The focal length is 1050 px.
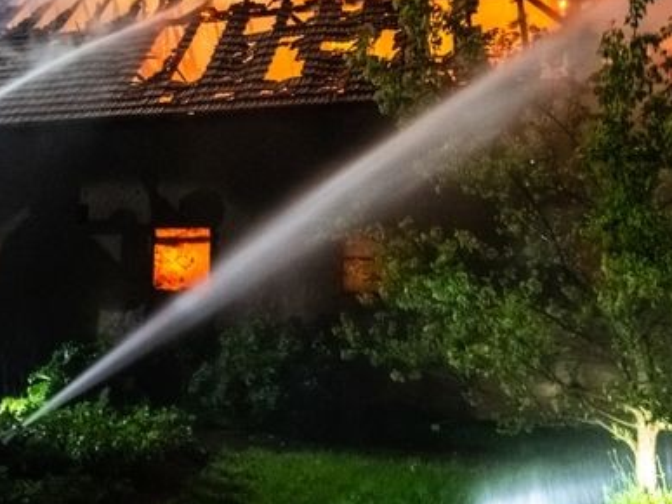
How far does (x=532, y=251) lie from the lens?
8.47m

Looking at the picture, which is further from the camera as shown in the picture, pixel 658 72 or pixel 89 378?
pixel 89 378

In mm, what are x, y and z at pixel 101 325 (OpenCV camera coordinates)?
(-3393, 1095, 15108)

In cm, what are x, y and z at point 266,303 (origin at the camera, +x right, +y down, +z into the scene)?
(-98, 69, 1464)

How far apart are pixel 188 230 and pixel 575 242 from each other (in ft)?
23.0

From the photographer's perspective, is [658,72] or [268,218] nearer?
[658,72]

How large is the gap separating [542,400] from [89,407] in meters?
4.42

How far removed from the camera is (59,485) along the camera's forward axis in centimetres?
784

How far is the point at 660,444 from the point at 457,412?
111 inches

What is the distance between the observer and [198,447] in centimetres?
1083

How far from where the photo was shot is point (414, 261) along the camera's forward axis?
8.11 m

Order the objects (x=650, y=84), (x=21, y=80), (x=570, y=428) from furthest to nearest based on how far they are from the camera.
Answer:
(x=21, y=80) → (x=570, y=428) → (x=650, y=84)

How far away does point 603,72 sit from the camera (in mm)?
7618

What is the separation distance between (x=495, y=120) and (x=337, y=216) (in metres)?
6.26

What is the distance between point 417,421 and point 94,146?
6.09m

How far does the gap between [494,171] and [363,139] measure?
6.88 meters

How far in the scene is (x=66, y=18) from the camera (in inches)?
746

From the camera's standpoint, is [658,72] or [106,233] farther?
[106,233]

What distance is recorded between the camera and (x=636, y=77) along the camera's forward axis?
7504mm

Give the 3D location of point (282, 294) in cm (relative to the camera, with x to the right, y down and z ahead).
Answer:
(-77, 57, 1463)

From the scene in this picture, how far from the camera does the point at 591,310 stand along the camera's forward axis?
8288 millimetres

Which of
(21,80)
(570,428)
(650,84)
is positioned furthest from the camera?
(21,80)

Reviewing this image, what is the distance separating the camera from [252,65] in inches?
619
